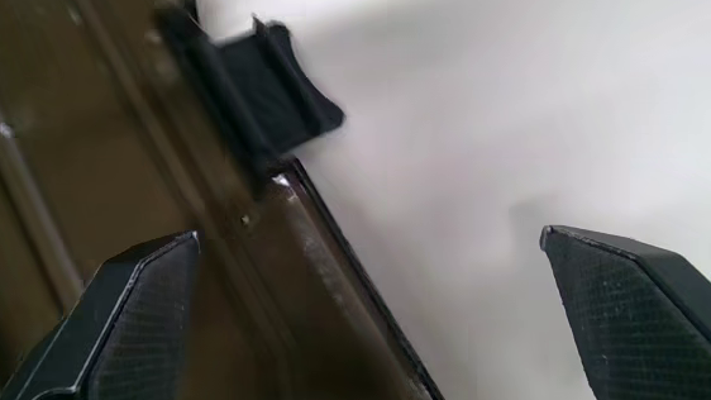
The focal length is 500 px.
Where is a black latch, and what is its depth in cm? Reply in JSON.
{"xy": [268, 110], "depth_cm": 12.2}
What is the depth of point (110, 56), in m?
0.12
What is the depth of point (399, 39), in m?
0.13
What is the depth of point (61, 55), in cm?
12.3
